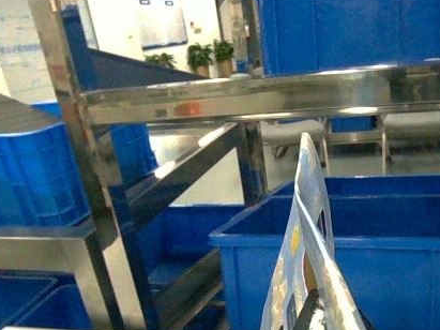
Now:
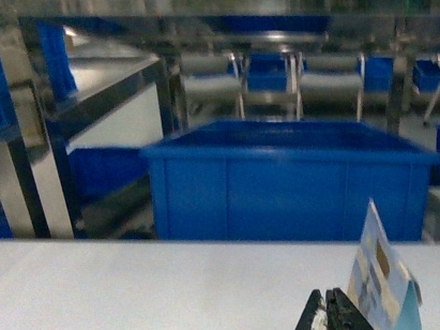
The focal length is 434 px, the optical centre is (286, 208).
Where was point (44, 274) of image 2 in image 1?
out of view
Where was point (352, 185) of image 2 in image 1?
out of view
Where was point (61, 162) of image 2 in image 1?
[131, 251]
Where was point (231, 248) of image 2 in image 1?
out of view
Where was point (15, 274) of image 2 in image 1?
out of view
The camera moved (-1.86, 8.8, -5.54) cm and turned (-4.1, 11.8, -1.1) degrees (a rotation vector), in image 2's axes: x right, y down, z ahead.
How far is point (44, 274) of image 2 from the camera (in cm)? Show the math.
Same point in image 1: out of view, so can't triangulate
Depth by eye: about 57.3 cm
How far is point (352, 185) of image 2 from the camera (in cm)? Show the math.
Same point in image 1: out of view, so can't triangulate
Depth by eye: about 68.3 cm
